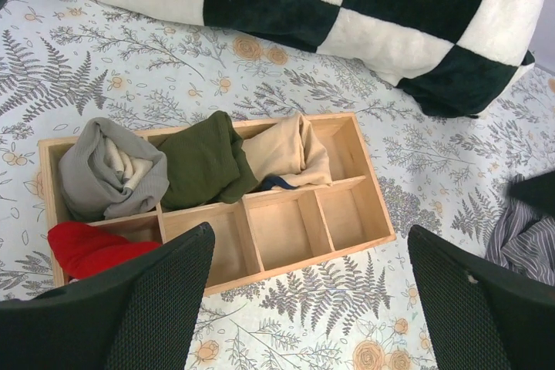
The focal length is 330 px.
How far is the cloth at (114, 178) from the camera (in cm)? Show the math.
Actual size: about 7.9 cm
Opposite edges: (106, 119), (120, 216)
Size in the image = sqrt((120 - 106)^2 + (216 - 119)^2) = 98 px
Distance from the camera = focal length * actual size / size in the image = 330 * 7.9 / 98 = 26.6 cm
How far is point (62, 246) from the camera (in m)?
0.242
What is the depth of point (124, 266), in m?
0.097
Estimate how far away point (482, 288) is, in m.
0.085
